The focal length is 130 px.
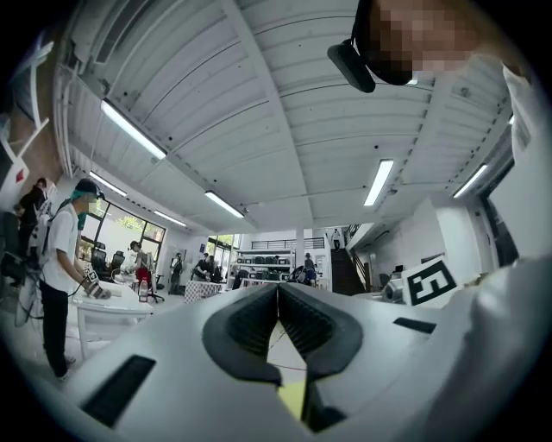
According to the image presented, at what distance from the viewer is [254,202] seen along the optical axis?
313.6cm

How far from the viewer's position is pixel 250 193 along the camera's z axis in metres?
2.82

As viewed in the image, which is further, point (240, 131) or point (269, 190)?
point (269, 190)

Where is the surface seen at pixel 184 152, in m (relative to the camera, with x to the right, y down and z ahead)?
(-1.513, -1.119, 1.731)

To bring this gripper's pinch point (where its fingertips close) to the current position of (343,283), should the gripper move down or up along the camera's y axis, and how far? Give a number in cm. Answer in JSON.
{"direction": "down", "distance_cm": 256.6}

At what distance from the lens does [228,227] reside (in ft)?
15.28

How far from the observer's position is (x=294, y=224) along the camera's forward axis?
4.03 m

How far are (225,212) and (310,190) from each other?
2420 mm

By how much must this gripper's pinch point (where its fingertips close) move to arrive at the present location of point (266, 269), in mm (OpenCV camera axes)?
(-275, 1331, 3334)

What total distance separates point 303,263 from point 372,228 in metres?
2.65

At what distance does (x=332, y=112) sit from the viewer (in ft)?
3.92

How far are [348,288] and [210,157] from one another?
610.3 centimetres

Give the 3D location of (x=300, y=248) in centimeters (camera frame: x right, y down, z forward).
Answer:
(72.1, 82.0, 365.8)

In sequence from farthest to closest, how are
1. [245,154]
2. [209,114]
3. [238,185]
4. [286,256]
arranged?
[286,256] → [238,185] → [245,154] → [209,114]

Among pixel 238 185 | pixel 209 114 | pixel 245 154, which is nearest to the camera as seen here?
pixel 209 114

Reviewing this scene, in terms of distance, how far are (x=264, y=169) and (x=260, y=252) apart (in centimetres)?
244.0

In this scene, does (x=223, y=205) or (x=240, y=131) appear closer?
(x=240, y=131)

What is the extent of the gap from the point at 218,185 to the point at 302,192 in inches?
67.94

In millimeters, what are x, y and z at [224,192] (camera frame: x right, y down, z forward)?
(-1148, -629, 2763)

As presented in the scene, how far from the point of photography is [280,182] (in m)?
2.45

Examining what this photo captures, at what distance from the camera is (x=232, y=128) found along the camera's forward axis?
145.0cm

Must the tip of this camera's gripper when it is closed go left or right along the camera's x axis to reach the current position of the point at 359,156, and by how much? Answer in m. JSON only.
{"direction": "right", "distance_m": 1.310}

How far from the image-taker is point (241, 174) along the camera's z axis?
89.46 inches

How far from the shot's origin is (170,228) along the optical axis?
4149 mm

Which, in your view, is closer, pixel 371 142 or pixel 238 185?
pixel 371 142

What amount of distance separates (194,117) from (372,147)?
2.52 meters

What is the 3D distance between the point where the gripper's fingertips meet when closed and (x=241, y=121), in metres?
1.86
